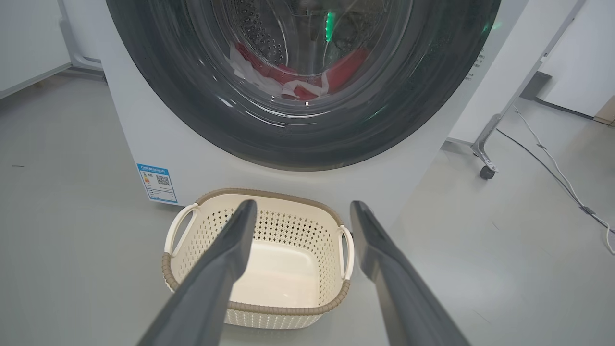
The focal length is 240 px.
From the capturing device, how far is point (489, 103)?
957 millimetres

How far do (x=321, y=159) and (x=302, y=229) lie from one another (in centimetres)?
20.1

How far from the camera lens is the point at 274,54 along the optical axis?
0.413 meters

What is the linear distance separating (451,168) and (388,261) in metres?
1.140

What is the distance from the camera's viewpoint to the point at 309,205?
483mm

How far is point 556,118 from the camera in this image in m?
2.297

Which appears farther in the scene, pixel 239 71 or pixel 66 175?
pixel 66 175

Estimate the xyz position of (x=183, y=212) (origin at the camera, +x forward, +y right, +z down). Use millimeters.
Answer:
(377, -201, 44)

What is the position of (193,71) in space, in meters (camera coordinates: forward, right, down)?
(0.336, -0.166, -0.166)

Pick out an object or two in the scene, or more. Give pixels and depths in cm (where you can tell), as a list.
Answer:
- blue label (156, 183): 51.3 cm
- basket (284, 307)
- washing machine (139, 139): 43.9 cm
- wheeled stand leg (485, 158): 103.7 cm

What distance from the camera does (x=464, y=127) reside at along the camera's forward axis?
104.3 cm

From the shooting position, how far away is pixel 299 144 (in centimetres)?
38.2

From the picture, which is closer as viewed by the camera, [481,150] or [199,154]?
[199,154]

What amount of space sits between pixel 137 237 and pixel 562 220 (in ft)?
4.787

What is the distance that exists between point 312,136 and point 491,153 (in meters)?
1.335

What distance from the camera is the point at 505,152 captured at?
4.288 ft

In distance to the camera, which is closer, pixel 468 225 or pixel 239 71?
pixel 239 71

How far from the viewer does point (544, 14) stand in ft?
2.384
